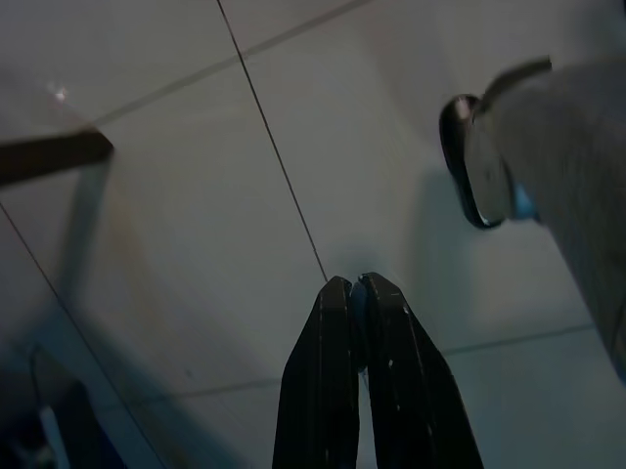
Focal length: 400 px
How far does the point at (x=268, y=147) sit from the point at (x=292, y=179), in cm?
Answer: approx. 6.2 centimeters
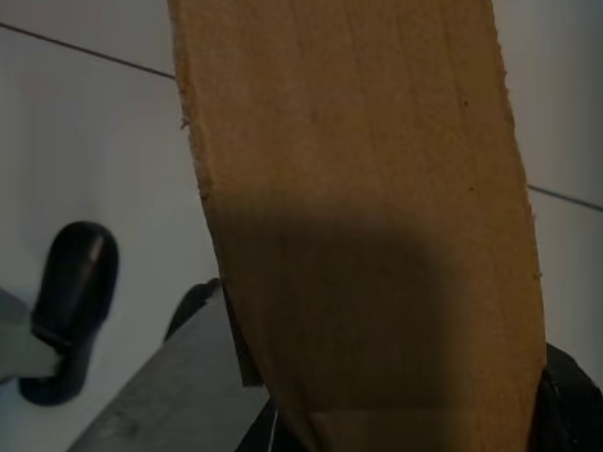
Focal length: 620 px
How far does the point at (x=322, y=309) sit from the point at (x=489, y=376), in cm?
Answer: approx. 2.4 centimeters
